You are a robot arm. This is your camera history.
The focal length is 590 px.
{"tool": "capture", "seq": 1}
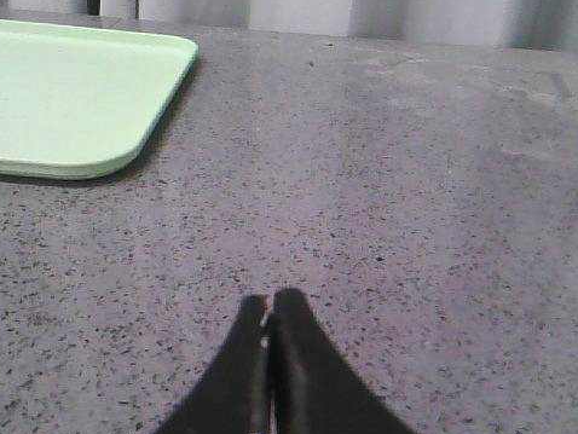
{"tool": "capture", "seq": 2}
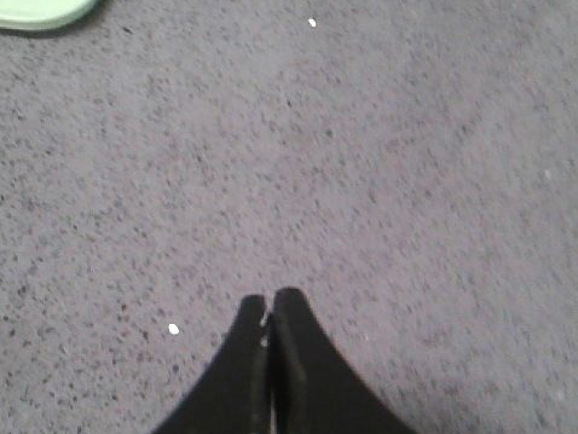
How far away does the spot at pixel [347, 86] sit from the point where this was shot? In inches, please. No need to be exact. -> 13
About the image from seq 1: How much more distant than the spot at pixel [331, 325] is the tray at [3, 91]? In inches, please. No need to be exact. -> 7
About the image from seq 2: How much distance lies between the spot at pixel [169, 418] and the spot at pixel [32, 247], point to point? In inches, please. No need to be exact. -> 8
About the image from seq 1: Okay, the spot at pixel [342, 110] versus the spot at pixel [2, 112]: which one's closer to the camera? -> spot at pixel [2, 112]
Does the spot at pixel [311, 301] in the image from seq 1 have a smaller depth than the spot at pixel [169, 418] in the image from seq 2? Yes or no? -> No
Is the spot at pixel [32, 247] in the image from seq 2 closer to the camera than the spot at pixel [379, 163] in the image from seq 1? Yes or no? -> Yes
